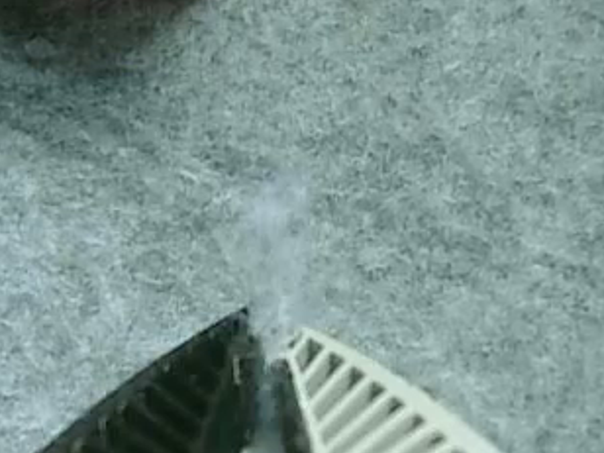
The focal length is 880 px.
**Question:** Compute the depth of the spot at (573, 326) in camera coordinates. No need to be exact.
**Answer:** Approx. 179 mm.

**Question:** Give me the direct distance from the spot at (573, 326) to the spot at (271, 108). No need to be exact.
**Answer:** Approx. 76 mm.

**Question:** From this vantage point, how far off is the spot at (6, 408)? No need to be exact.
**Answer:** Approx. 177 mm.

